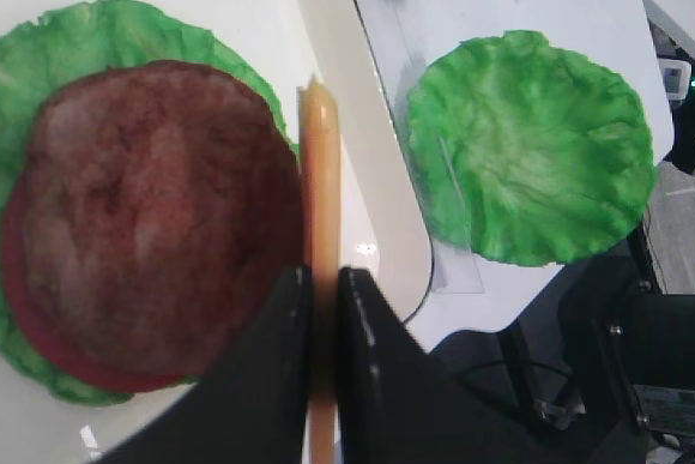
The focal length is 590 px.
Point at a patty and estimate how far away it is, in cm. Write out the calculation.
Location: (163, 217)
Opposite edges: (162, 61), (162, 374)
Span in pixels = 374 - 61 = 313 px
Physical span ~ 8.6 cm
Distance = focal length * physical span / span in pixels = 590 * 8.6 / 313 = 16.2 cm
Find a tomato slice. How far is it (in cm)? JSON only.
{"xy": [35, 325], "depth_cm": 14.4}
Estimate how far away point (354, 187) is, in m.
0.273
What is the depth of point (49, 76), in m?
0.164
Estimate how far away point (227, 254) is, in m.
0.172
